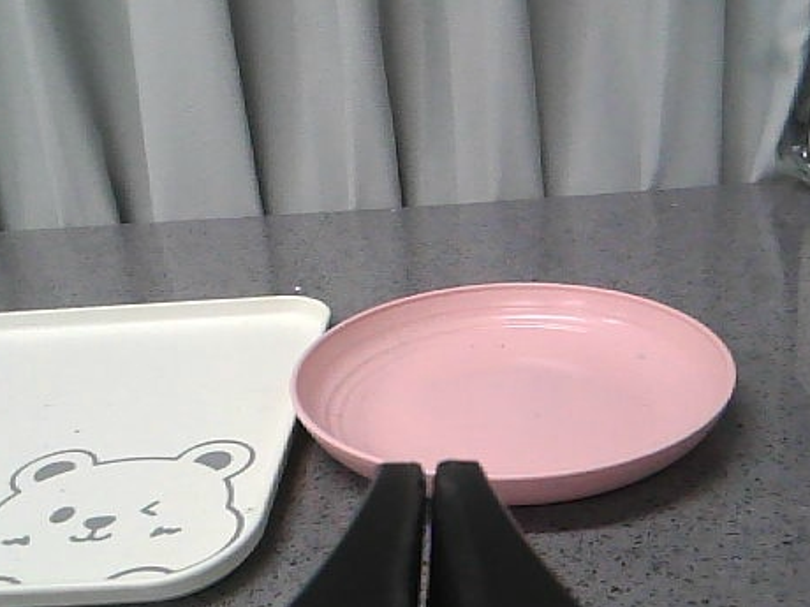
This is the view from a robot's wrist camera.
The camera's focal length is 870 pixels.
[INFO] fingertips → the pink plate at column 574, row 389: 12 in
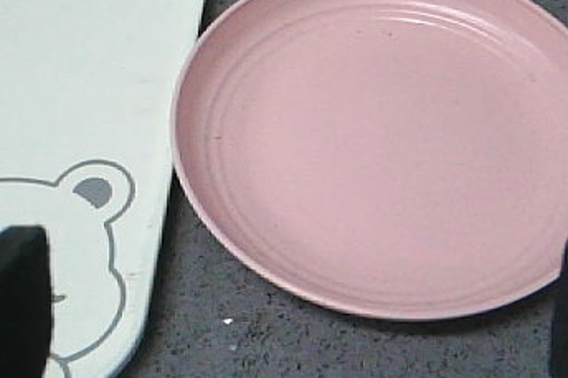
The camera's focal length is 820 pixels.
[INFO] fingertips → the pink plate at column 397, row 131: 10 in
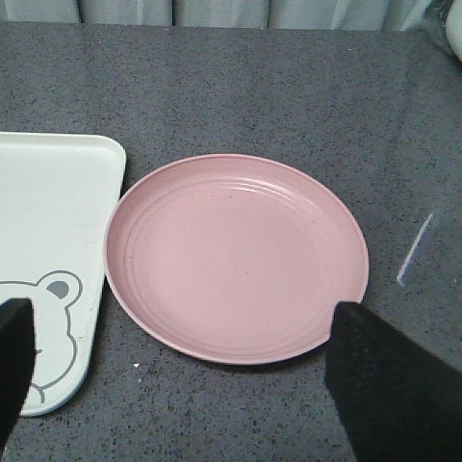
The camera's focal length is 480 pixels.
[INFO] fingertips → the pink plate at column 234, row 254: 11 in
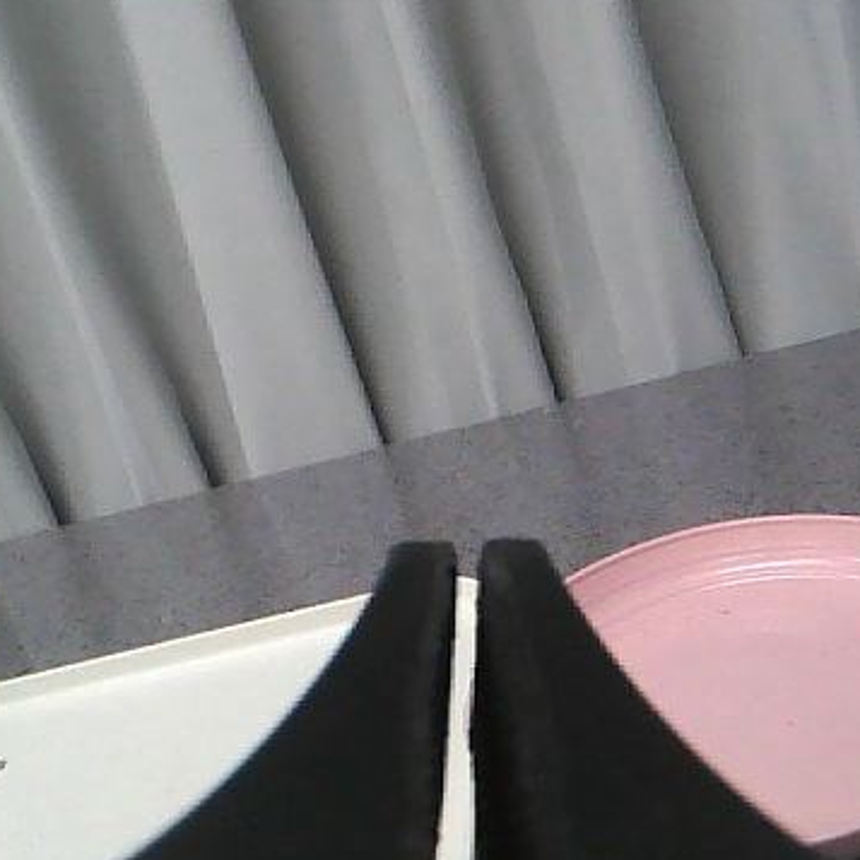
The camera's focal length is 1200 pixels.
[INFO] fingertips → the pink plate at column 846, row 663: 14 in
